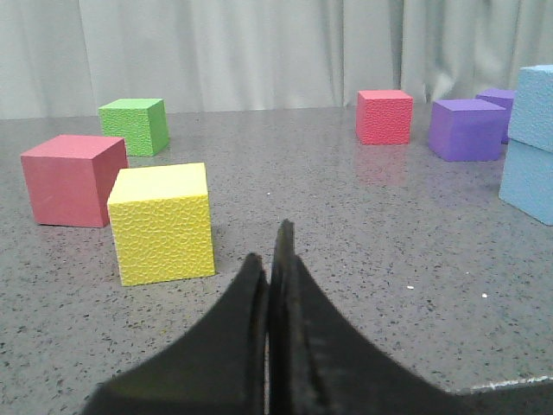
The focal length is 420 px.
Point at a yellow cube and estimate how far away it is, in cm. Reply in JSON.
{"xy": [158, 205], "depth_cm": 26.0}
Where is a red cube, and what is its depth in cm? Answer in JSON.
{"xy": [70, 170], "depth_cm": 33.5}
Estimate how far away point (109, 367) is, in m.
0.214
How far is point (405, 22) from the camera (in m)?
0.748
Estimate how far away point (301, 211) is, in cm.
37.5
